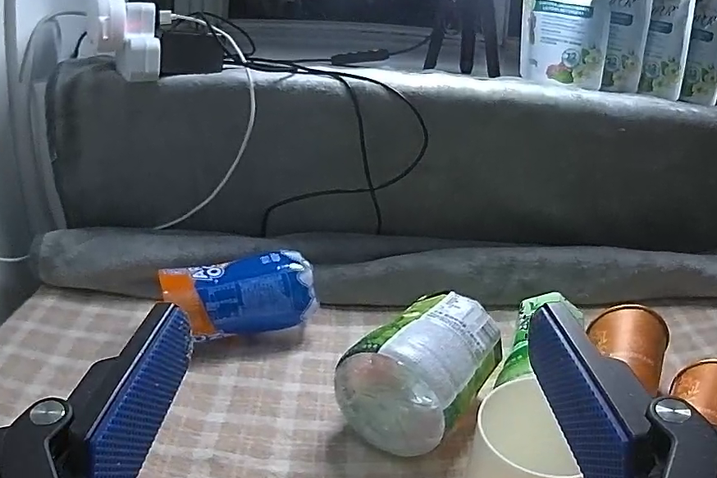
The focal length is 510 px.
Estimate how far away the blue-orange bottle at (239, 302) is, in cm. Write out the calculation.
Actual span ≈ 6.0 cm
Endpoints: (233, 261), (245, 336)
Apparent span = sqrt((245 - 233)^2 + (336 - 261)^2) = 76 px
Depth = focal length * actual span / apparent span = 510 * 6.0 / 76 = 40.3 cm
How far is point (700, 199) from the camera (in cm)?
48.8
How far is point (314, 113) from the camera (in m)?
0.451
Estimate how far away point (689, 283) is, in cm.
45.1
